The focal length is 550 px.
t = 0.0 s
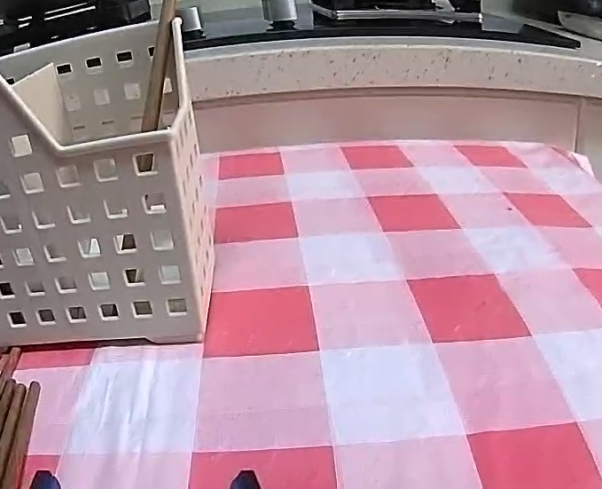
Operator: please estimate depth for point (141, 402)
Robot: 8.9 inches
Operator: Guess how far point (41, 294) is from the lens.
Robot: 9.5 inches
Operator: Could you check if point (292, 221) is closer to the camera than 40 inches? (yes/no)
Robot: yes
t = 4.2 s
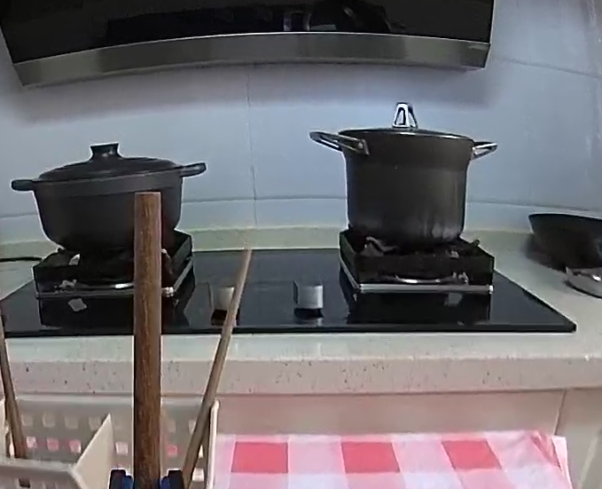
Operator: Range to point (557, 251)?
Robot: 37.6 inches
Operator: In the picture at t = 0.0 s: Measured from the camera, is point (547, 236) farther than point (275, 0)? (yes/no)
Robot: no
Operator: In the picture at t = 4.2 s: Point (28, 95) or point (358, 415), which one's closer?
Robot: point (358, 415)
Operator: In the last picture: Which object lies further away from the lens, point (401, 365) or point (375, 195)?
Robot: point (375, 195)
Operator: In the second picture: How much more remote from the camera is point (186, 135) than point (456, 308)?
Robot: 14.8 inches
